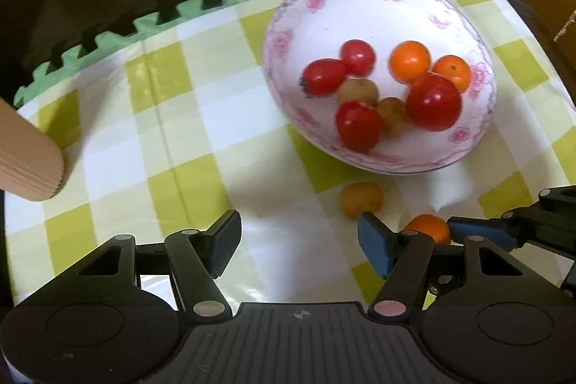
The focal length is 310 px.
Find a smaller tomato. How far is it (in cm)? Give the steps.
Pixel: (323, 76)
Endpoints: (301, 77), (346, 77)
Apparent size = 346 - 301 = 45 px
True size ~ 3.3 cm
Distance from the camera = focal length * true size / apparent size = 310 * 3.3 / 45 = 22.7 cm
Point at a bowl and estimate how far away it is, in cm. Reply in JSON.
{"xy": [383, 10], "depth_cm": 25.4}
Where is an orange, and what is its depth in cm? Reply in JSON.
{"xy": [410, 58], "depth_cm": 21.0}
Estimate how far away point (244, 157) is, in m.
0.219
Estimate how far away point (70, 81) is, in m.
0.235
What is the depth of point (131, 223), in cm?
19.6
